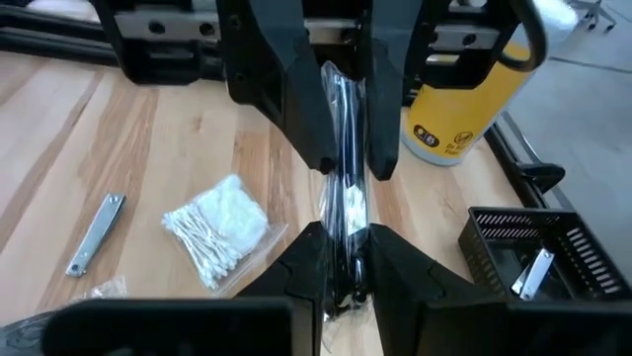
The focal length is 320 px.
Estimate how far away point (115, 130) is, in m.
0.375
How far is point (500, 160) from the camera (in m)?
0.496
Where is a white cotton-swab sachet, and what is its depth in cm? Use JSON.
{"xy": [227, 235], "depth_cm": 30.4}
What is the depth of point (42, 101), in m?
0.378
